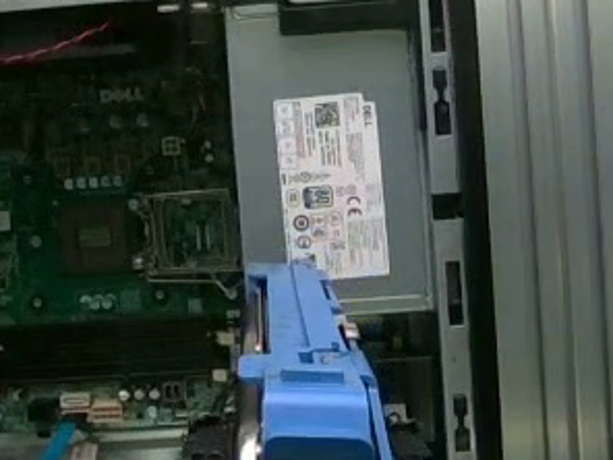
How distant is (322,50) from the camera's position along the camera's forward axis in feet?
1.116

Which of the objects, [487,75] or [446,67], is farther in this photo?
[487,75]

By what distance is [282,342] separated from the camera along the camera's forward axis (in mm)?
179

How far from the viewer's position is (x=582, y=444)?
1.745 feet

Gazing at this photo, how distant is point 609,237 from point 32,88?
0.362 meters

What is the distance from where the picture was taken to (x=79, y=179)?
47.7 cm

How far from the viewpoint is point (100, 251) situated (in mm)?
486

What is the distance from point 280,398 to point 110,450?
1.341ft

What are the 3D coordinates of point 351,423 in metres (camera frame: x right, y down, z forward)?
(0.007, 0.030, 0.131)

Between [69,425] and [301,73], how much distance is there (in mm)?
262

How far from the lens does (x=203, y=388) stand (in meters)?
0.498

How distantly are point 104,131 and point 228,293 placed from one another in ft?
0.398

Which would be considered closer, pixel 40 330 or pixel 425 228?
pixel 425 228

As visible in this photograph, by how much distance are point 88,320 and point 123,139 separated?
0.363ft

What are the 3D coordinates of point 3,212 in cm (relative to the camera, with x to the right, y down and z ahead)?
(-18.2, -1.0, 48.1)

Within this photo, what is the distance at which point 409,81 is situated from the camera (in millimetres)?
343

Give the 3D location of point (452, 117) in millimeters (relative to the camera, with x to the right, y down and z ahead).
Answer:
(59, -46, 336)

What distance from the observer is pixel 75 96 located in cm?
47.5

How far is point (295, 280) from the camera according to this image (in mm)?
235

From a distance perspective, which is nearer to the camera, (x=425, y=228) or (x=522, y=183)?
(x=425, y=228)

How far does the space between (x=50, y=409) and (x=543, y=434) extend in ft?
0.995
